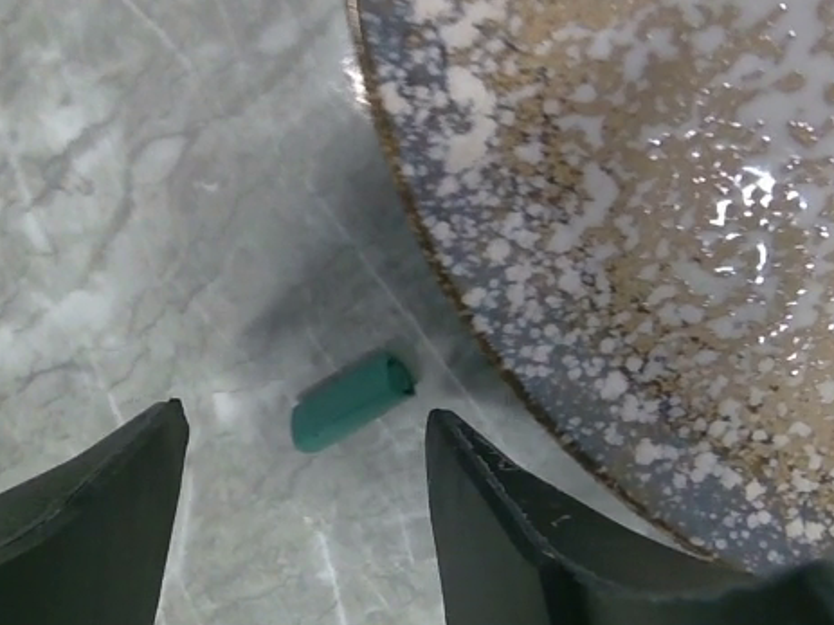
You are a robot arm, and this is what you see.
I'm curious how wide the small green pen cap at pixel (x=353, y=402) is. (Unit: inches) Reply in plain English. The span of the small green pen cap at pixel (x=353, y=402) from edge to edge is 0.6in.
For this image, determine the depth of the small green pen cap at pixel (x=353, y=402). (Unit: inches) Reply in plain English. The small green pen cap at pixel (x=353, y=402) appears at a camera distance of 6.4in.
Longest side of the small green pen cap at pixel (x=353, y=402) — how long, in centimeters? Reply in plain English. The longest side of the small green pen cap at pixel (x=353, y=402) is approximately 3.3cm.
